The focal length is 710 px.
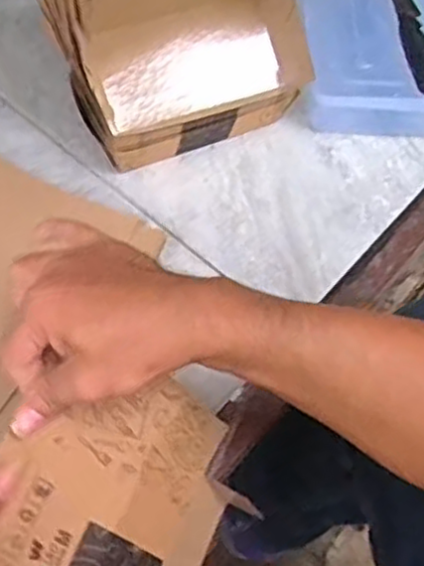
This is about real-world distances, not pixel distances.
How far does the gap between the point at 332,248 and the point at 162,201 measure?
0.524ft

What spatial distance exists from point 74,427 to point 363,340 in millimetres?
182

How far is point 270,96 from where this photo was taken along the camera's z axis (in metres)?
0.648

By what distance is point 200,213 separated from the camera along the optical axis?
646 millimetres

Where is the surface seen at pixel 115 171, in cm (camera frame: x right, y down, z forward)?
(-9.0, -10.4, 65.9)

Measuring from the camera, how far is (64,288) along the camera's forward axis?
0.386 metres

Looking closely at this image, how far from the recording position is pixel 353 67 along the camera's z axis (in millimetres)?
685

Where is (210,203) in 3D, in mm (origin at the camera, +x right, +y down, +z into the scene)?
(-2, -74, 652)

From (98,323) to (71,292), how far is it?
0.074ft

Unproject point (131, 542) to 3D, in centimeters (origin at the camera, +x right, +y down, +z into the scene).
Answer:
(-5.0, 16.2, 45.3)

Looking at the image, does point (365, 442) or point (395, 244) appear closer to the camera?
point (365, 442)

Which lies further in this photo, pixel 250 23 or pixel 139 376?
pixel 250 23

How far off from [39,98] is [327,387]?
45.6 centimetres

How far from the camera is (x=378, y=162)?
27.02 inches

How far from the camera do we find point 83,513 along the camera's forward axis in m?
0.438

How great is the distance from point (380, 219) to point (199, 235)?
0.169 m

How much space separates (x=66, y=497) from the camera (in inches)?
17.04

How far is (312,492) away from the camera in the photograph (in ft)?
2.114

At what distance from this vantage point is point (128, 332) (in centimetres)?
38.5

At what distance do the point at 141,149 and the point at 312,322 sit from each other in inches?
11.87

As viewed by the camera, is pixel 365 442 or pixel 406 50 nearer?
pixel 365 442
